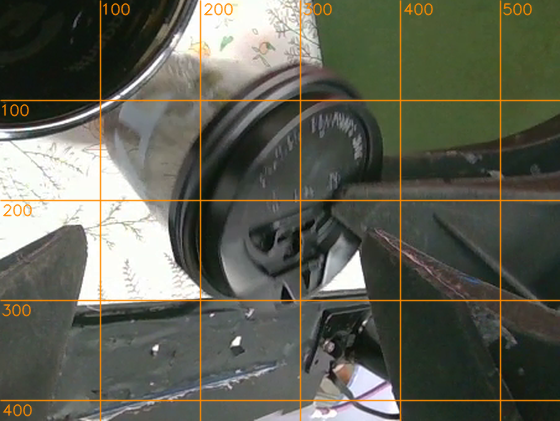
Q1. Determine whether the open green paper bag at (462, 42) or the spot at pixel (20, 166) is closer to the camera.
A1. spot at pixel (20, 166)

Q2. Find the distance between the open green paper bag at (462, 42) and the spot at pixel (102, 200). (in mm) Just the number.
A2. 224

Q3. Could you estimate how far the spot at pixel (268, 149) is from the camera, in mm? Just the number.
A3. 136

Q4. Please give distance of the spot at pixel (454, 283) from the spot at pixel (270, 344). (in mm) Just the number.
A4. 368

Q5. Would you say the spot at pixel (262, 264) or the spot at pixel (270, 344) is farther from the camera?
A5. spot at pixel (270, 344)

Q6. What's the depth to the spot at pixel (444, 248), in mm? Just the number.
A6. 184

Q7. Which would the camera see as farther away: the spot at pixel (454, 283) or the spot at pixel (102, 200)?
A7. spot at pixel (102, 200)

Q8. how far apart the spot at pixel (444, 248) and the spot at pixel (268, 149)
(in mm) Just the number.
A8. 85

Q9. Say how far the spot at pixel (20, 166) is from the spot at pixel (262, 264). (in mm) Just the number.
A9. 132

